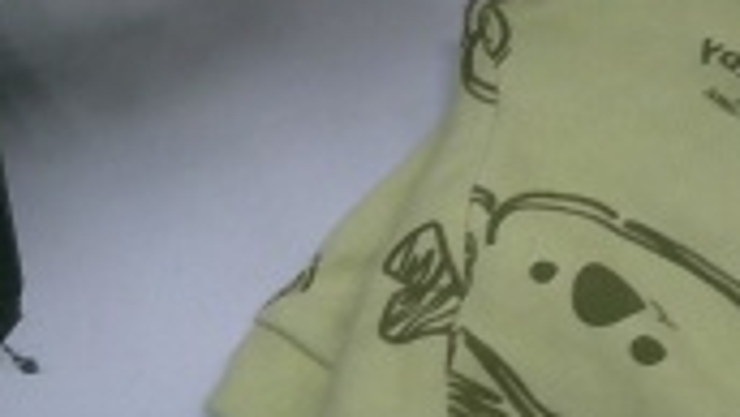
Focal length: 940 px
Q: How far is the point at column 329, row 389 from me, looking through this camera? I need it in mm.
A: 197 millimetres
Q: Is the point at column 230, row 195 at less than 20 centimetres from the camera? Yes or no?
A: no
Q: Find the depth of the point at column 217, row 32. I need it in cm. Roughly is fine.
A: 29 centimetres
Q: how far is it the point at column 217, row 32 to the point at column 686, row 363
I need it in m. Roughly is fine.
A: 0.18 metres
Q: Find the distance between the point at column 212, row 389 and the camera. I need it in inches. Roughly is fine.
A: 8 inches
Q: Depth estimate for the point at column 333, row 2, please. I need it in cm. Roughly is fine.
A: 29 centimetres
